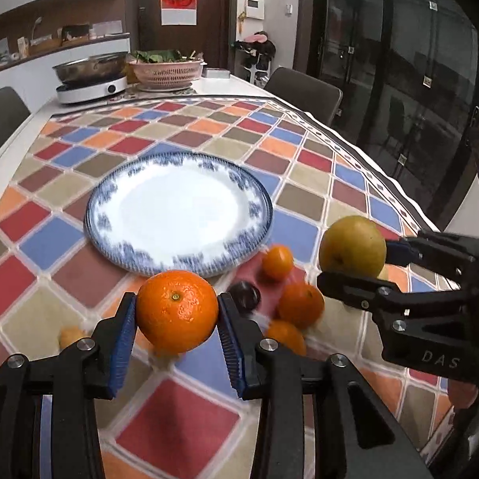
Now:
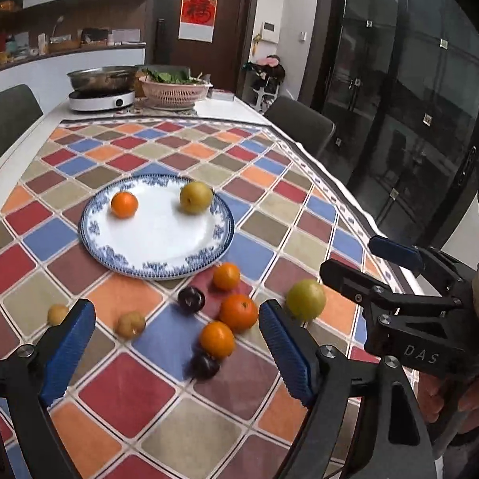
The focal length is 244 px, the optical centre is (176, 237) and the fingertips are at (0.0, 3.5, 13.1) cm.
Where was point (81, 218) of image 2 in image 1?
[86, 212]
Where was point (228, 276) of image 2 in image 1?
[281, 261]
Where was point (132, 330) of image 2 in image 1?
[175, 349]
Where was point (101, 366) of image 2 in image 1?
[138, 399]
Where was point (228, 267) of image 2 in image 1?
[278, 250]
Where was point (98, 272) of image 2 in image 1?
[116, 277]
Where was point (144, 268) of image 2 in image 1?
[175, 264]
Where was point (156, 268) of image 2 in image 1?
[191, 262]
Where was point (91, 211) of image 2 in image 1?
[98, 202]
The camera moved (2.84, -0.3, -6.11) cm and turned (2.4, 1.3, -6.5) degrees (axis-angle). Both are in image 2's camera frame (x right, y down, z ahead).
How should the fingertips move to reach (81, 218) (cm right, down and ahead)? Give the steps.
Same point in image 1: (86, 212)
Lens distortion: small
Without the rotation = (86, 212) rotated by (-2.4, -1.3, 6.5) degrees = (83, 212)
Parallax in y = 212 - 218 = -6 px, too small to triangulate
Depth ≈ 32.8 cm
Right of the camera ≈ -13.6 cm
Down from the camera ≈ -2.8 cm
From the fingertips = (right, down, depth) - fingertips = (-13.6, -2.8, 32.8) - (0.0, 3.5, 13.1) = (-13.6, -6.3, 19.7) cm
If I closed now, would that point be between the fingertips? no
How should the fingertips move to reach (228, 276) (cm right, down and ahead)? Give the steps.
Same point in image 1: (281, 261)
Lens distortion: too large to triangulate
Depth ≈ 26.5 cm
Right of the camera ≈ 5.8 cm
Down from the camera ≈ 4.3 cm
From the fingertips = (right, down, depth) - fingertips = (5.8, 4.3, 26.5) - (0.0, 3.5, 13.1) = (5.8, 0.8, 13.4) cm
If I closed now, would that point be between the fingertips? no
